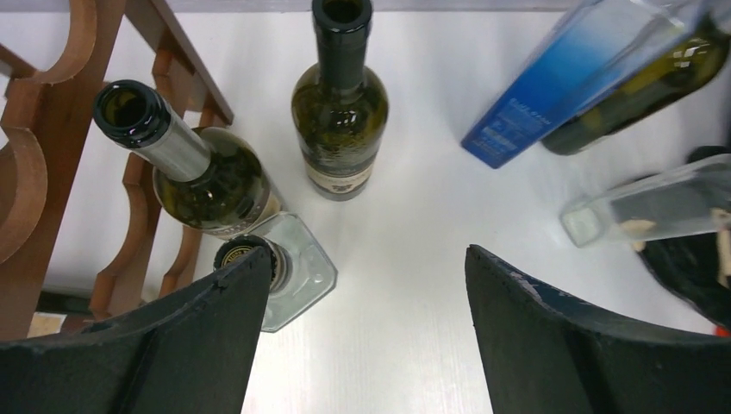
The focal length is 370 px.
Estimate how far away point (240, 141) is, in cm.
26.3
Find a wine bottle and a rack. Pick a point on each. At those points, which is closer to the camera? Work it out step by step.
Wine bottle: at (340, 111), depth ≈ 25.3 cm
Rack: at (52, 111), depth ≈ 19.3 cm
Compare the depths: 19.3 < 25.3
Closer: rack
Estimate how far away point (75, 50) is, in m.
0.208
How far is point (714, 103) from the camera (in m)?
0.531
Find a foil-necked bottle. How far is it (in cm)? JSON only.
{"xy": [185, 163], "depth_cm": 20.5}
